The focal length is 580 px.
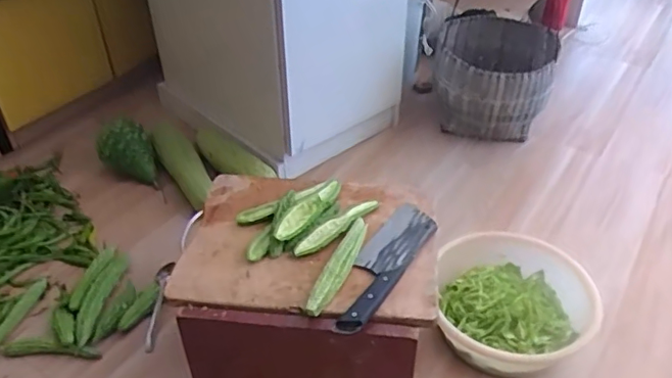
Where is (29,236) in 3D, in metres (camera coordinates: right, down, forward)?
(-0.632, 0.098, 1.196)

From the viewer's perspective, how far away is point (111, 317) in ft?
3.398

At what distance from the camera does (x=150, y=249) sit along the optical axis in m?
1.271

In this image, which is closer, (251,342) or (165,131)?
(251,342)

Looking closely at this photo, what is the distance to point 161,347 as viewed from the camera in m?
1.029

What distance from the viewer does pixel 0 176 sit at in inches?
50.90

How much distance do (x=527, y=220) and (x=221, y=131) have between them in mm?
747

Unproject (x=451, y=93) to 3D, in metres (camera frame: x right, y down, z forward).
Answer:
(0.285, -0.235, 1.429)

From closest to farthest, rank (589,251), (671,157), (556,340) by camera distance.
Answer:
(556,340) → (589,251) → (671,157)

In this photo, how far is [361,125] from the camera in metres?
1.420

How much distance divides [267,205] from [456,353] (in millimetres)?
412

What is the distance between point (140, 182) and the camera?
1.365 m

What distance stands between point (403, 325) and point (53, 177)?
0.935 metres

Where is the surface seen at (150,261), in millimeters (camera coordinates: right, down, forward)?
(-402, 156, 1260)

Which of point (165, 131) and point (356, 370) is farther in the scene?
point (165, 131)

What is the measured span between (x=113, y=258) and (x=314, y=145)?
49.8cm

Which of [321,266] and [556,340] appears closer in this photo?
[321,266]

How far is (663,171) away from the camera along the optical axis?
1.402 meters

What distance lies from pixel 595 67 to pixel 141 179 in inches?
53.71

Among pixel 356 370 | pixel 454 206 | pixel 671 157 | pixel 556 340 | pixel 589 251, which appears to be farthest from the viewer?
pixel 671 157

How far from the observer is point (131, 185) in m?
1.367

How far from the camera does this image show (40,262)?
1.171 metres

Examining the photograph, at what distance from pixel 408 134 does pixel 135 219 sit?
2.342 ft
